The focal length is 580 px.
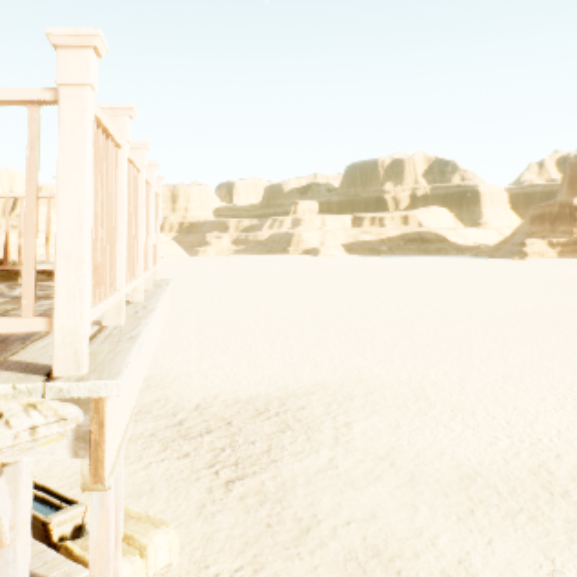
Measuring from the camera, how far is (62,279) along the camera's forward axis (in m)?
1.73

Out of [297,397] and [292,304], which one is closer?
[297,397]

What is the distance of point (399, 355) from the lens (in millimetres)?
20007

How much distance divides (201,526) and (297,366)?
32.7 feet

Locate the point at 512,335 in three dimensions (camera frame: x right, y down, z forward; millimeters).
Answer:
(8501, 1537, 23855)

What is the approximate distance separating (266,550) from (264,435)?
13.9 ft

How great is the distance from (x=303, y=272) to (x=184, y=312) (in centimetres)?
3662

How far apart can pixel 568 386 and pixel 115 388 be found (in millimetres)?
16360

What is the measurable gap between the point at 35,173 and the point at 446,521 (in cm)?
839

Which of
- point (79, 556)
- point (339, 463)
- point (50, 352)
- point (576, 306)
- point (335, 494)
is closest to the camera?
point (50, 352)

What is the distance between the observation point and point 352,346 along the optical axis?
21612 millimetres

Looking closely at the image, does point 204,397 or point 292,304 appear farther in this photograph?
point 292,304

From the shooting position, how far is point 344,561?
7.80 meters

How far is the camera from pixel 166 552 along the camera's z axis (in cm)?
747

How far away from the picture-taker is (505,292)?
137ft

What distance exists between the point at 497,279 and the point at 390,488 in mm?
46994

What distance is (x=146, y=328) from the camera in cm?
268

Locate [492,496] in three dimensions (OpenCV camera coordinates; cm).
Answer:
(297, 292, 966)

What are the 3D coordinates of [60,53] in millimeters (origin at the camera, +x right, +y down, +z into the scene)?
(-707, -726, 1655)

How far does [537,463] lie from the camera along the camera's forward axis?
11.0 metres

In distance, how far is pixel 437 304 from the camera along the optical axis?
3432 cm

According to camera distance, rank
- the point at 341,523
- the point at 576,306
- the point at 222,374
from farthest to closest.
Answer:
the point at 576,306 > the point at 222,374 > the point at 341,523

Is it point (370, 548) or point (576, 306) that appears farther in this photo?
point (576, 306)
